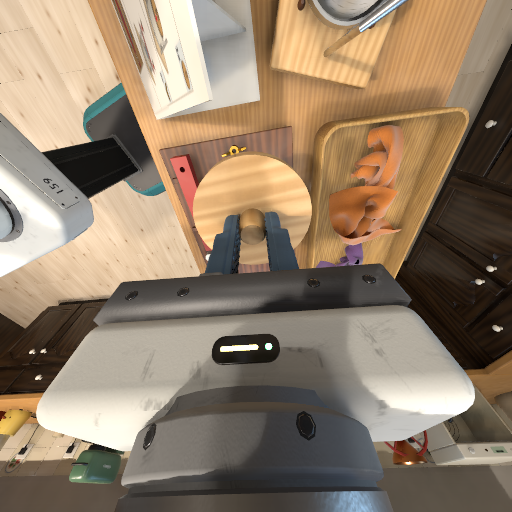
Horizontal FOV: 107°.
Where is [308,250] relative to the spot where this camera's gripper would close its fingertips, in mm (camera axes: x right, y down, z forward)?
(147, 12, 358)

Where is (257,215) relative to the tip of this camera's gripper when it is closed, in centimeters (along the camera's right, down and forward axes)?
(0.4, -0.4, -1.3)

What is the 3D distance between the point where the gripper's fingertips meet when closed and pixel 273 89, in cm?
31.2

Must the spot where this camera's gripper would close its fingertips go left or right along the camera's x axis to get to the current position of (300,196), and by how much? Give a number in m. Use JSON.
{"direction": "right", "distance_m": 0.039}

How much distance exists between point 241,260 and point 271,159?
0.318 ft

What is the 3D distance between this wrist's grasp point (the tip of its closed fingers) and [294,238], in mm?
43

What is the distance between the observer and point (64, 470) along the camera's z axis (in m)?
1.379

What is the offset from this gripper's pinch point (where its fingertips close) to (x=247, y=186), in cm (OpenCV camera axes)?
(-0.4, -2.7, -1.5)

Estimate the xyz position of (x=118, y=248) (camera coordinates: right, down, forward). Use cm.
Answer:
(-117.6, -6.4, 161.2)

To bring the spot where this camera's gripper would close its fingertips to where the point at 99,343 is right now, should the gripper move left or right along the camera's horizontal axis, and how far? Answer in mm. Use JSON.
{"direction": "left", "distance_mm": 45}

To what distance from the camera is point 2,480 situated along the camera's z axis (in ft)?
4.524

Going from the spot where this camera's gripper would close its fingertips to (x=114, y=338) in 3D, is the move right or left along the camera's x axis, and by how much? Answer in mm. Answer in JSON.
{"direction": "left", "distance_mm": 42}

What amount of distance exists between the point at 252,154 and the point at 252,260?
0.316 feet

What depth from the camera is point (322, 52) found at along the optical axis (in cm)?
28.0

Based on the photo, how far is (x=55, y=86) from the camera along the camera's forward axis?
97.4cm

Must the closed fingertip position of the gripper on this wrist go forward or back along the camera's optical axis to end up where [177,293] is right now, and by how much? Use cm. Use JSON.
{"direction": "back", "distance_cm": 8.8}

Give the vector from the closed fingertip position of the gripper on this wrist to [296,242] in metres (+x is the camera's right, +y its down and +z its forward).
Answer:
(0.041, 0.015, 0.018)

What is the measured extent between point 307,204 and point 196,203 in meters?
0.092

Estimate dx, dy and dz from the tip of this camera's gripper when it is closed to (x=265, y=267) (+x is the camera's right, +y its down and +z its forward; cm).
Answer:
(3.2, 6.2, 40.8)

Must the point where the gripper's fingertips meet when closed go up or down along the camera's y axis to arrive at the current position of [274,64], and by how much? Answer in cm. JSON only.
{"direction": "up", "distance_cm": 26.4}
